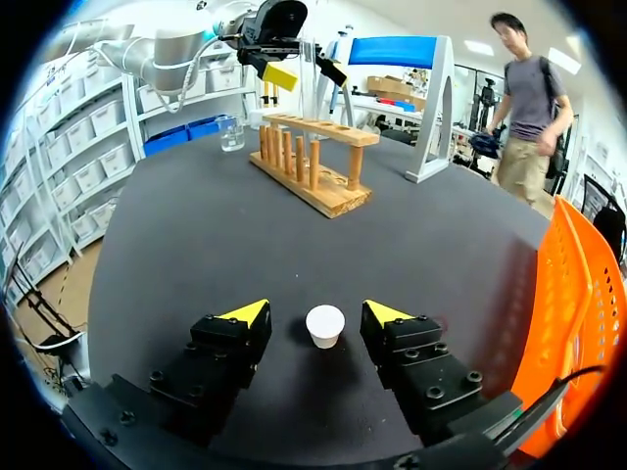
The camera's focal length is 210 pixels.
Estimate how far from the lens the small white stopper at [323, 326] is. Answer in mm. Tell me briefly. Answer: 102 millimetres.
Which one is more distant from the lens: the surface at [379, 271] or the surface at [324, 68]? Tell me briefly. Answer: My answer is the surface at [324, 68].
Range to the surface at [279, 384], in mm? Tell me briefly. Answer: That's 95 millimetres.
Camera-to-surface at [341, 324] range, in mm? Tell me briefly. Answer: Maybe 103 millimetres.
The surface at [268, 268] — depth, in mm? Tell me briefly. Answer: The depth is 168 millimetres.
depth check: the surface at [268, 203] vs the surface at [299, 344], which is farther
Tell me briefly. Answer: The farther one is the surface at [268, 203].
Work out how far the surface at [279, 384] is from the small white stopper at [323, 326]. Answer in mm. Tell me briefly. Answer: 48 millimetres
